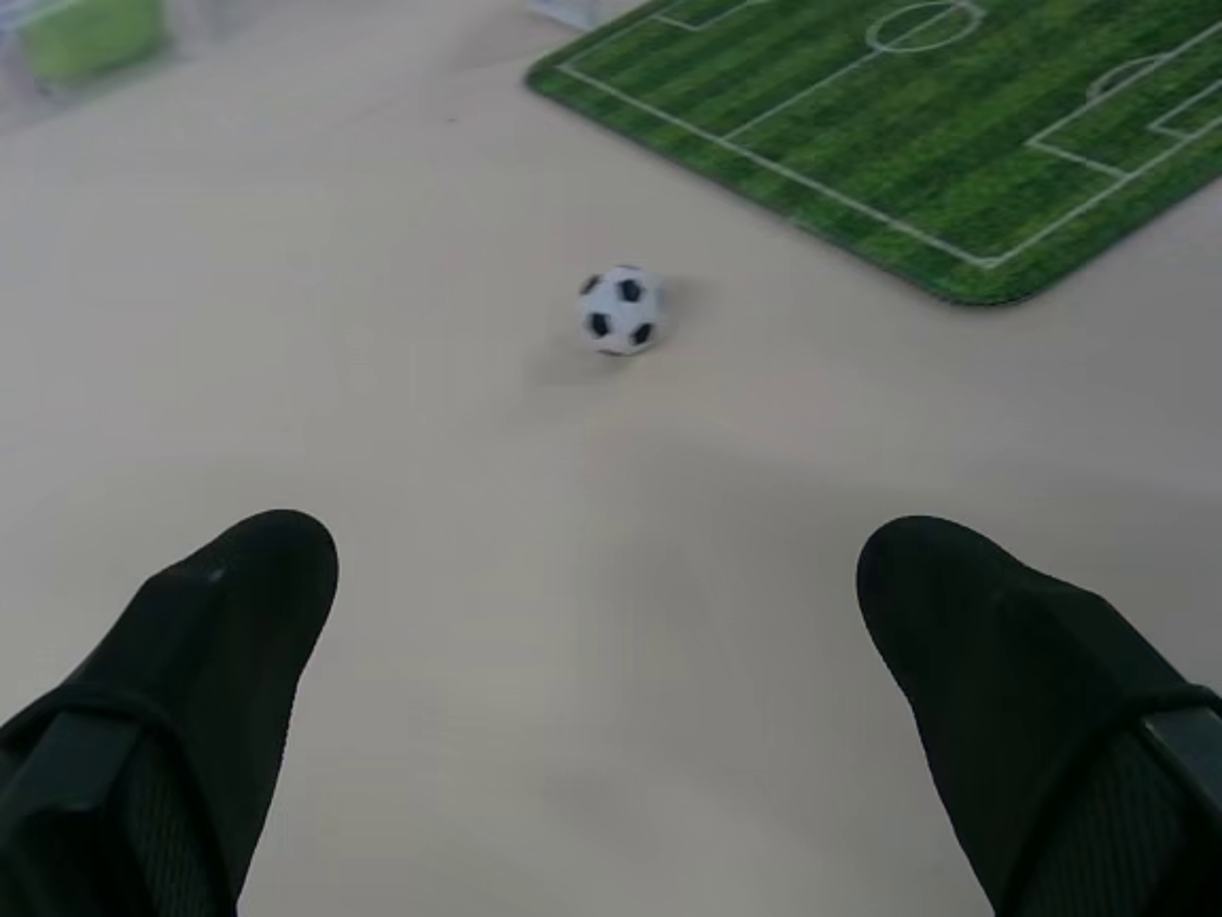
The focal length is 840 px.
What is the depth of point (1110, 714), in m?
0.064
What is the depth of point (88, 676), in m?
0.066
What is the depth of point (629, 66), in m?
0.340
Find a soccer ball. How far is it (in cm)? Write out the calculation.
Pixel: (616, 310)
Opposite edges: (583, 314), (663, 307)
Size in the image = sqrt((663 - 583)^2 + (314 - 307)^2) = 80 px
Real size: about 2.1 cm
Distance = focal length * real size / size in the image = 840 * 2.1 / 80 = 22.1 cm
